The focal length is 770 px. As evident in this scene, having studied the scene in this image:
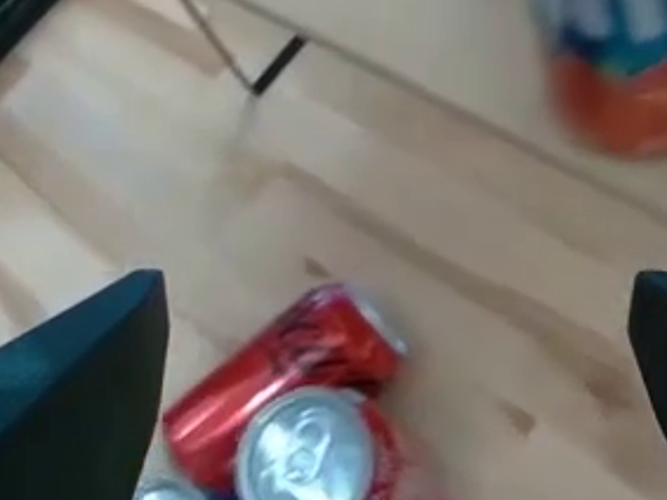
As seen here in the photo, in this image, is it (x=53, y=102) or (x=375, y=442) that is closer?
(x=375, y=442)

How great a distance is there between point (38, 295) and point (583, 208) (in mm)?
361

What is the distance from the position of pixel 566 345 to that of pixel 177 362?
8.99 inches

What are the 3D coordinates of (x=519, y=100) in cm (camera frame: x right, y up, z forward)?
(7.4, 5.9, 30.0)

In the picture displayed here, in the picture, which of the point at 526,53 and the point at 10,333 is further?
the point at 10,333

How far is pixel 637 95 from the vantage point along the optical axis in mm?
232

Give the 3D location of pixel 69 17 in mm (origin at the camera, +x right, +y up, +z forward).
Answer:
(-225, 198, 645)

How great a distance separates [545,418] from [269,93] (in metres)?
0.284

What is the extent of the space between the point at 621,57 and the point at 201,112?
0.382 m

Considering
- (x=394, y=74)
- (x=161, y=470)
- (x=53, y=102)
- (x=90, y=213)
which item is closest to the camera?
(x=394, y=74)

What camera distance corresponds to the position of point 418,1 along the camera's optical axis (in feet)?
1.103

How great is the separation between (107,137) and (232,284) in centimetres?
17.2

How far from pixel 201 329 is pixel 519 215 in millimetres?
203

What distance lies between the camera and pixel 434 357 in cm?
42.4

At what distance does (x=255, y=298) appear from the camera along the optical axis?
47.7 centimetres

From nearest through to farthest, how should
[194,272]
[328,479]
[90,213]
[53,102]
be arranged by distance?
1. [328,479]
2. [194,272]
3. [90,213]
4. [53,102]

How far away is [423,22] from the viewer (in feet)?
1.086

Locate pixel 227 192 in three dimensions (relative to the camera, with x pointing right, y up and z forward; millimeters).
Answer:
(-70, 39, 515)

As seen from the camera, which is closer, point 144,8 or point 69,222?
point 69,222

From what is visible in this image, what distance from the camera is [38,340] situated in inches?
3.29

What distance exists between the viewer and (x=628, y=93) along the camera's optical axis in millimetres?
231

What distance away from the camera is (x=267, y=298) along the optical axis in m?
0.474

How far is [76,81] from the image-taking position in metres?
0.609
